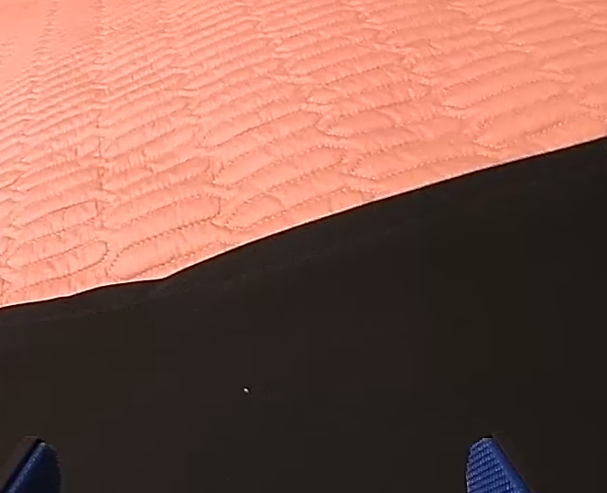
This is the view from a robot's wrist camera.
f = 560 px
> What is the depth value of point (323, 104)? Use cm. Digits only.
32.0
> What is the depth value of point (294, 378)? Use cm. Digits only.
21.4
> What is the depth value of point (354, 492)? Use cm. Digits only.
17.8
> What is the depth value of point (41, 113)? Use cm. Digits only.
42.0
